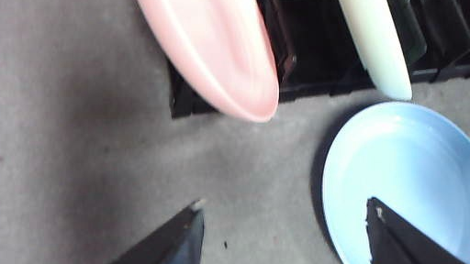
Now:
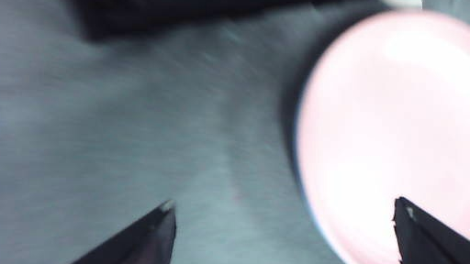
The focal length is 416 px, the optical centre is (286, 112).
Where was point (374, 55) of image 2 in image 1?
[375, 133]
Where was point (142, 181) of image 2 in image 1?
[211, 221]
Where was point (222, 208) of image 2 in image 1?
[268, 245]
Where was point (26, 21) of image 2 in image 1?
[133, 101]
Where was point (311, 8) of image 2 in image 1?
[328, 98]
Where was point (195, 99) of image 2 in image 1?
[249, 161]
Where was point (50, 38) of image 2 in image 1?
[150, 114]
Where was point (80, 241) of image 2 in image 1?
out of view
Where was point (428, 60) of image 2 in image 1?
[412, 139]
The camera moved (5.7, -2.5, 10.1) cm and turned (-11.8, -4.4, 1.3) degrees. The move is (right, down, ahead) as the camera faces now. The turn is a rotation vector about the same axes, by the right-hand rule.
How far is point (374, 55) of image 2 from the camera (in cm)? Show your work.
Match in image 1: (375, 133)
Lens distortion: small
With the camera's turn undone = (375, 133) rotated by (11.8, 4.4, -1.3) degrees = (410, 44)
Disparity in x = 410 - 374 = 36 px
Pixels from centre = 410 - 286 = 124 px
Depth = (focal length * move right - pixels from centre * move ahead) / disparity = (416 * 5.7 - 124 * 10.1) / 36 = (2371.2 - 1252.4) / 36 = 1118.8 / 36 = 31.1 cm
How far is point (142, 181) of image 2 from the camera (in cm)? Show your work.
Match in image 1: (211, 221)
Lens distortion: small
With the camera's turn undone = (211, 221) rotated by (11.8, 4.4, -1.3) degrees = (247, 133)
Disparity in x = 247 - 142 = 105 px
Pixels from centre = 247 - 286 = -39 px
Depth = (focal length * move right - pixels from centre * move ahead) / disparity = (416 * 5.7 - (-39) * 10.1) / 105 = (2371.2 - (-393.9)) / 105 = 2765.1 / 105 = 26.3 cm
